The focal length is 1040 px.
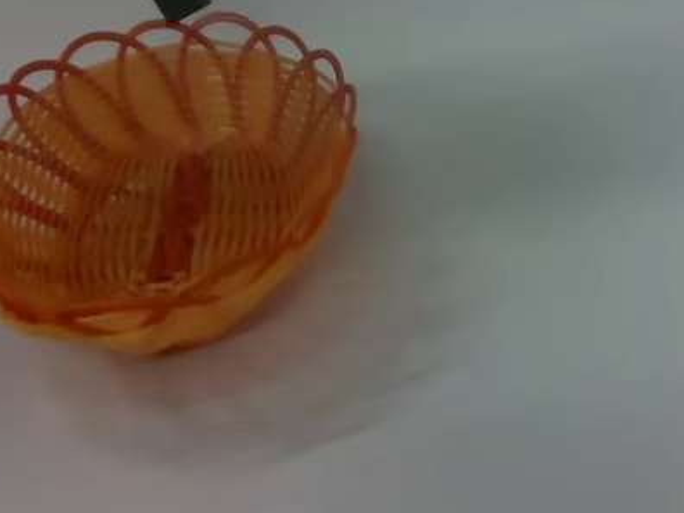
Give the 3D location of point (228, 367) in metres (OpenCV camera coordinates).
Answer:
(-0.037, 0.036, 0.350)

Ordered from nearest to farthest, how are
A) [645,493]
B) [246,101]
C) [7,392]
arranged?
1. [645,493]
2. [7,392]
3. [246,101]

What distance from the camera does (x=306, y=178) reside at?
0.402m

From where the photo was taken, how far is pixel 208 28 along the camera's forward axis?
55.0cm

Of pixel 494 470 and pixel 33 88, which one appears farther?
pixel 33 88

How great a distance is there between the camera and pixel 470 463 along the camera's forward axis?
309mm

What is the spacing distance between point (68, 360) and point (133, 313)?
0.047 meters

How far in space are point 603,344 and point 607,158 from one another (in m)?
0.118

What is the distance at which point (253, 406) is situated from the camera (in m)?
0.334

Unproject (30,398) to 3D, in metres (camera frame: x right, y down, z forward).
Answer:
(-0.098, 0.045, 0.345)

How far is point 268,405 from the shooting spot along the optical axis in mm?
335

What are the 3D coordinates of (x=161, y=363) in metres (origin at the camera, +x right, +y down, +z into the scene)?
(-0.059, 0.035, 0.354)

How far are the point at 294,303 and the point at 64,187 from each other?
0.108 metres

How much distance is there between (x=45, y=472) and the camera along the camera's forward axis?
1.049ft

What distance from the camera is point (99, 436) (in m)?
0.330

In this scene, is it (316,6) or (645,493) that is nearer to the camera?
(645,493)

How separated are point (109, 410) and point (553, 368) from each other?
142 millimetres

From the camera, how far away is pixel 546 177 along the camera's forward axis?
1.399 feet

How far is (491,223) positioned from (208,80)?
138mm

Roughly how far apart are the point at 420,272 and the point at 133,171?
12.9 centimetres

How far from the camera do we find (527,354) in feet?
1.129

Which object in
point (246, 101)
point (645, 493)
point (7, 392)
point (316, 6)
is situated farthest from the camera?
point (316, 6)

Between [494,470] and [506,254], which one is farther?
[506,254]
